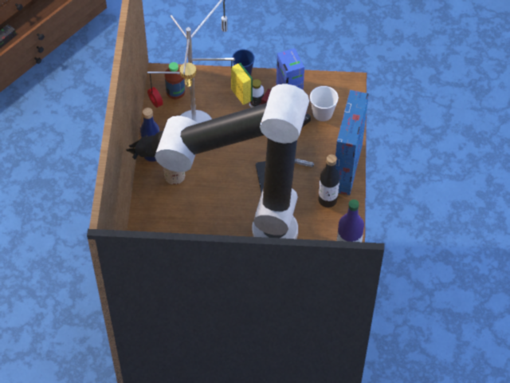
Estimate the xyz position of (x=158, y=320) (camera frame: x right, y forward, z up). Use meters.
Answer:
(-0.278, 3.750, -0.373)

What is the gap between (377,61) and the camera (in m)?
5.573

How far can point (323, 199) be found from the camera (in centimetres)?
405.9

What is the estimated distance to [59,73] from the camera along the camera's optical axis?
5.533 meters

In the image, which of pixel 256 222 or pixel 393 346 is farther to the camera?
pixel 393 346

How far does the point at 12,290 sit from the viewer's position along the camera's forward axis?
16.277 feet

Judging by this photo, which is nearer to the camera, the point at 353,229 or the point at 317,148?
the point at 353,229

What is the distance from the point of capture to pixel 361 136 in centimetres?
406.4

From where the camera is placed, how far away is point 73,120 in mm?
5399

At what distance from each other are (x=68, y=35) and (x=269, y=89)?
5.306ft

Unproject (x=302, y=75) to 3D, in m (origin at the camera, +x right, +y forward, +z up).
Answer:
(0.154, 4.215, 0.377)

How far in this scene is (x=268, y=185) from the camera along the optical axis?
375.2 cm

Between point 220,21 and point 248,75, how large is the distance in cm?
184.0

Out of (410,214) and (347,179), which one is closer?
(347,179)

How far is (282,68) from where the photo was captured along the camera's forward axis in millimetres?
4204

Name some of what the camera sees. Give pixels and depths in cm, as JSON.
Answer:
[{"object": "cup", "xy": [323, 102], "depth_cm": 428.8}, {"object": "bottle", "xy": [174, 82], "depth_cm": 424.1}]

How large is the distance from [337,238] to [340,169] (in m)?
0.239

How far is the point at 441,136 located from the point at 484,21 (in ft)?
2.177
